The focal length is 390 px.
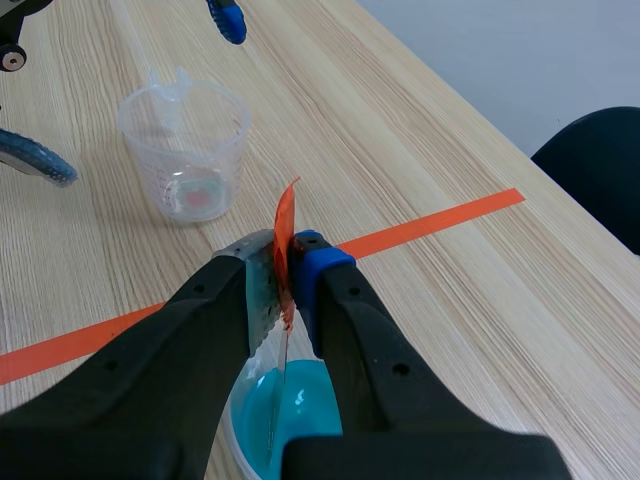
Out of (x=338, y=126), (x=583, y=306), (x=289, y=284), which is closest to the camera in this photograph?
(x=289, y=284)

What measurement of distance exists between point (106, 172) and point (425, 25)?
0.742m

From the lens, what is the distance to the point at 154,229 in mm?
325

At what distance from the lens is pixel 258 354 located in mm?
274

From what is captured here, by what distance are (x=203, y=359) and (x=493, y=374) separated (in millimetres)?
277

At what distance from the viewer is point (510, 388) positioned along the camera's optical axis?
0.961 feet

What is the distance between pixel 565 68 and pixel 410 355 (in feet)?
3.336

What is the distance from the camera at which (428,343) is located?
0.304m

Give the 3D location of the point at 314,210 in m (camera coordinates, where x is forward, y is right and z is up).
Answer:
(0.368, -0.011, 0.026)

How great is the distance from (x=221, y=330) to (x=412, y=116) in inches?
18.06

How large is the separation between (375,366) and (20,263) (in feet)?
1.060

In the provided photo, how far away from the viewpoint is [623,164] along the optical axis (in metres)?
0.467

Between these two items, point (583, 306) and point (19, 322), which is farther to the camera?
point (583, 306)

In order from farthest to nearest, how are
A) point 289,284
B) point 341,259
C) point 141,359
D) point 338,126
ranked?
point 338,126, point 289,284, point 341,259, point 141,359

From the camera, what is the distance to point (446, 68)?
892 millimetres

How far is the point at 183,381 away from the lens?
7.4 cm

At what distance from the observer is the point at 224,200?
0.322 meters

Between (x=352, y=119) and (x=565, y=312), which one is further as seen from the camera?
(x=352, y=119)

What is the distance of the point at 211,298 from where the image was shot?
0.278 ft

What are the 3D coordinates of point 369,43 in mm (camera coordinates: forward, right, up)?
(593, 66, 296)

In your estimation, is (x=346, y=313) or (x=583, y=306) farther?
(x=583, y=306)

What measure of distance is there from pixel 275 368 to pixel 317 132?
0.276 m

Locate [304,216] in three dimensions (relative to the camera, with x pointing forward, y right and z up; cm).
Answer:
(36.1, -2.0, 2.0)
